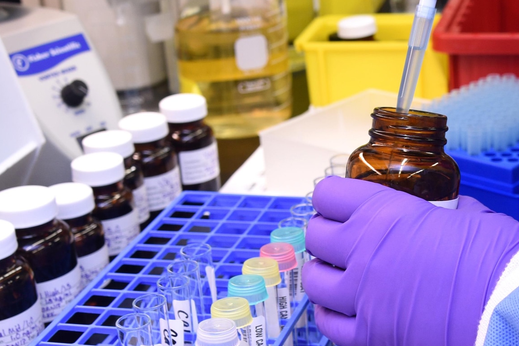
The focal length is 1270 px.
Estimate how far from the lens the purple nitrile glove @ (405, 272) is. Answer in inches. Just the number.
25.9
